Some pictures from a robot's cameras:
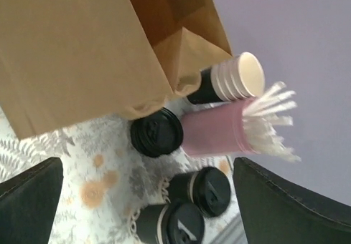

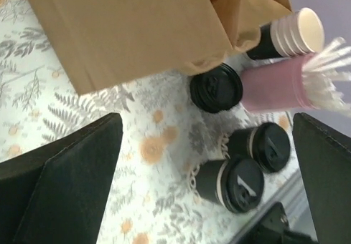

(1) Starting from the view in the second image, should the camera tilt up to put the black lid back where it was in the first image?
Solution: yes
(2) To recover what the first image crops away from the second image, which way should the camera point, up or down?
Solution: down
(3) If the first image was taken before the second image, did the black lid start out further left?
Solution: yes
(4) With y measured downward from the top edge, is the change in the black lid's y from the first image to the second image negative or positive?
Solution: negative
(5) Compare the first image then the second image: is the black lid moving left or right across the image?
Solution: right
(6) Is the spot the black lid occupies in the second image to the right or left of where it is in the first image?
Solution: right
